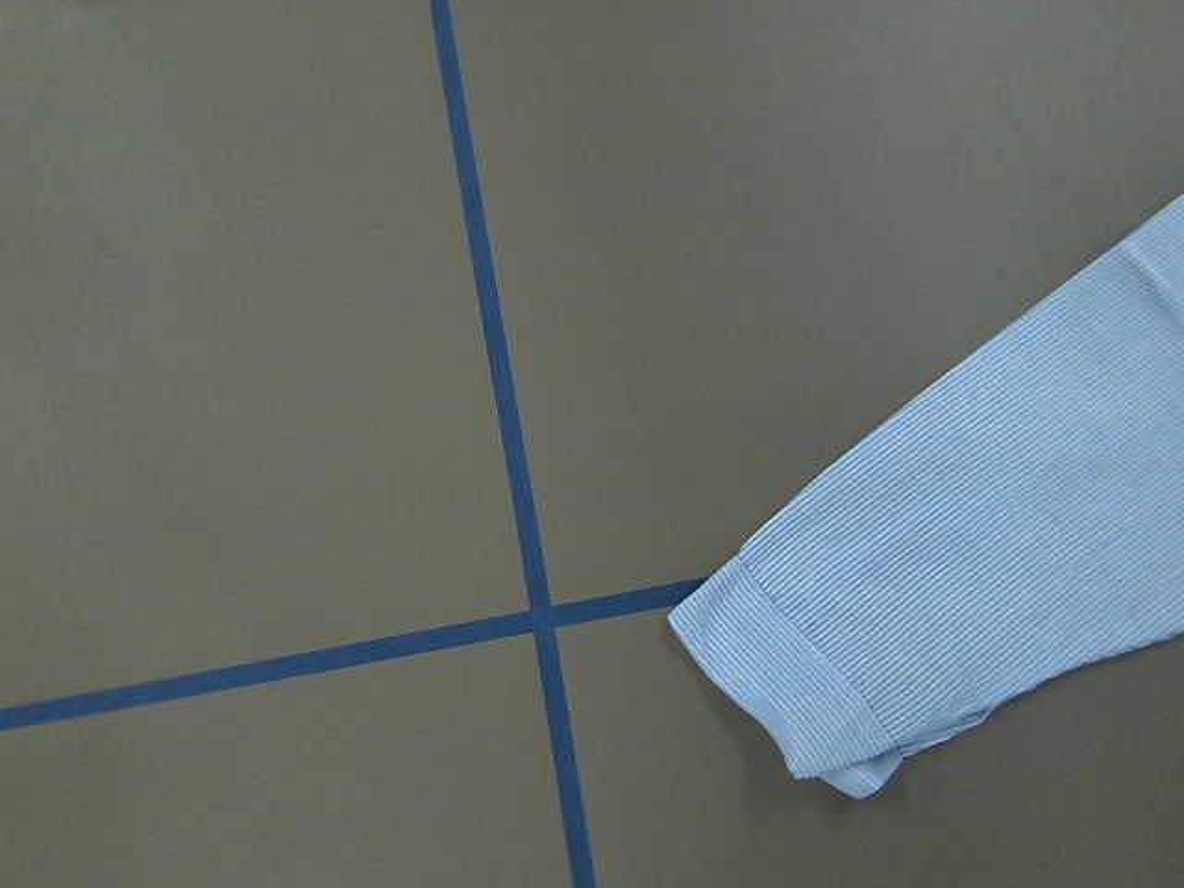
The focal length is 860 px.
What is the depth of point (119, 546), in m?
0.410
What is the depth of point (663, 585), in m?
0.399
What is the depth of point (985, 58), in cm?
44.4
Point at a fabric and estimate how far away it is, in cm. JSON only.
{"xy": [992, 544], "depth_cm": 39.7}
